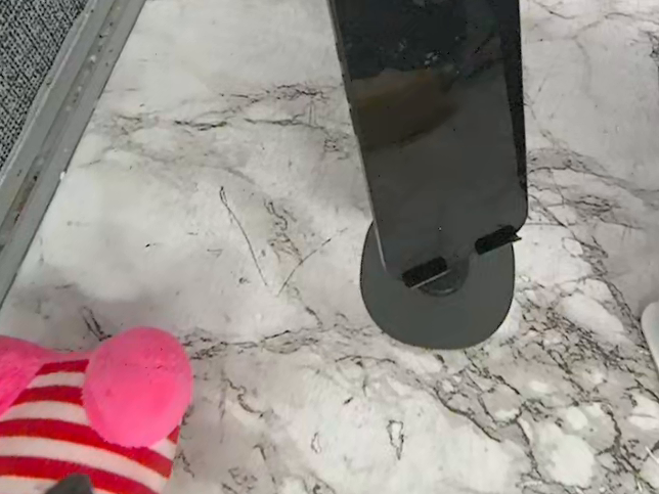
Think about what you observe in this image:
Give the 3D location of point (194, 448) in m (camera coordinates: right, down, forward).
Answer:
(-0.059, 0.085, 0.355)

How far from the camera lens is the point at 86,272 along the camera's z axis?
0.389 meters

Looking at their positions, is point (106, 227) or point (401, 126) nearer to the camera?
point (401, 126)

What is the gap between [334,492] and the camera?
342 mm

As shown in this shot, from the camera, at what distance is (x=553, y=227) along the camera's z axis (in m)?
0.375

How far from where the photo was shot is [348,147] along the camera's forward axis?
0.402 metres

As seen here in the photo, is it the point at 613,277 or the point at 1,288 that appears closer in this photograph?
the point at 613,277

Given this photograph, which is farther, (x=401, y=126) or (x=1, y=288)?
(x=1, y=288)

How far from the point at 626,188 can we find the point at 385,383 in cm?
17.1

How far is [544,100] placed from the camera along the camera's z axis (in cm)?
40.2

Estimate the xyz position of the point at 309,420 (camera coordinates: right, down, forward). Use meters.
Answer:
(-0.006, 0.075, 0.354)

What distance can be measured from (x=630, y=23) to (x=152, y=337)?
340 millimetres

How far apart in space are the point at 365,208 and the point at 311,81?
8.7 cm

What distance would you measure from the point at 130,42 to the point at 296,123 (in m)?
0.120

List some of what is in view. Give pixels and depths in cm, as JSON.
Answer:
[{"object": "black round stand", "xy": [437, 311], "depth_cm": 36.4}, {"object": "pink striped plush toy", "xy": [55, 450], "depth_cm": 29.1}, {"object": "dark handset", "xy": [429, 88], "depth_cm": 25.3}]

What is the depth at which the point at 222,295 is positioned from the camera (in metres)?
0.379

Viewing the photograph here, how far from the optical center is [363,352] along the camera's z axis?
362mm

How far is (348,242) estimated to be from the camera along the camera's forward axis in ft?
1.254
